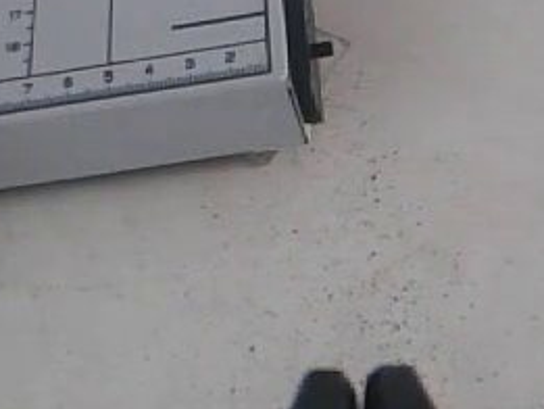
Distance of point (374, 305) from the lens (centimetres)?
Close to 24.8 centimetres.
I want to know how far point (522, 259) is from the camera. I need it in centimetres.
Its depth is about 24.5 centimetres.
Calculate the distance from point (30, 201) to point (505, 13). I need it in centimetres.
It's about 13.8 centimetres.
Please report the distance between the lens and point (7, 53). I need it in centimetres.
It's roughly 25.9 centimetres from the lens.
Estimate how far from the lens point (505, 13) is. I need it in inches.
It's roughly 10.9 inches from the lens.
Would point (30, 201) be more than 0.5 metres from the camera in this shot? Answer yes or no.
No.
